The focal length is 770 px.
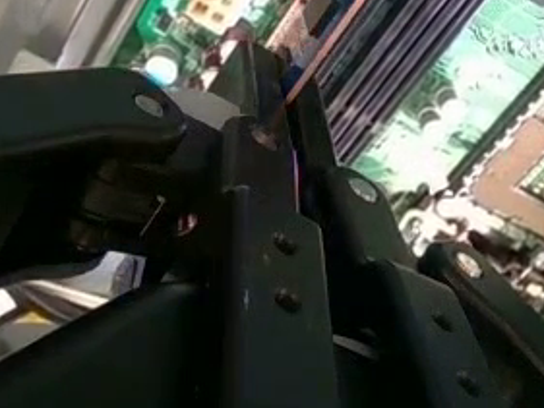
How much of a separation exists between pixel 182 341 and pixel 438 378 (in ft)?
0.09

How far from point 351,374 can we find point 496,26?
4.86 inches

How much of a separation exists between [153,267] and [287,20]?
81mm

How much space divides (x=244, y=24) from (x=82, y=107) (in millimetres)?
82

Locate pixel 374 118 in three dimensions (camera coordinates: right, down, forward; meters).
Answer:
(0.026, -0.022, 0.194)

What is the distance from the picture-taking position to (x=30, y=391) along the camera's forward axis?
0.222 feet

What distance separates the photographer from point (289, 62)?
15.4cm

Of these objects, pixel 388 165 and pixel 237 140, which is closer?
pixel 237 140

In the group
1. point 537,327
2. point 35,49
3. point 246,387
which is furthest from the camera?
point 35,49

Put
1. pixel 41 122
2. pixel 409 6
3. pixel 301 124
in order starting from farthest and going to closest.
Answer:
pixel 409 6, pixel 301 124, pixel 41 122

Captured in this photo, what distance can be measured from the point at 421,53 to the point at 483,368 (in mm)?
108

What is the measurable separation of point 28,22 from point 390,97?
3.79 inches

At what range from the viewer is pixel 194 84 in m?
0.18

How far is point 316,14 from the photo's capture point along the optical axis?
6.32 inches

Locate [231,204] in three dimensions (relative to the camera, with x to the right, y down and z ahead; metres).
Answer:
(-0.005, 0.000, 0.100)

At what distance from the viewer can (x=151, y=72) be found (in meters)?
0.18

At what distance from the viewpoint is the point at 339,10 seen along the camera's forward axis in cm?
15.2

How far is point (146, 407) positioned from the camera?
0.07m

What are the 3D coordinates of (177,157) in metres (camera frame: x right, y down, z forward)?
(-0.014, -0.007, 0.112)

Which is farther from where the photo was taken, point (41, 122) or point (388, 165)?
point (388, 165)

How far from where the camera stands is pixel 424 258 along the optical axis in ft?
0.40

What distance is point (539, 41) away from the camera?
0.19m
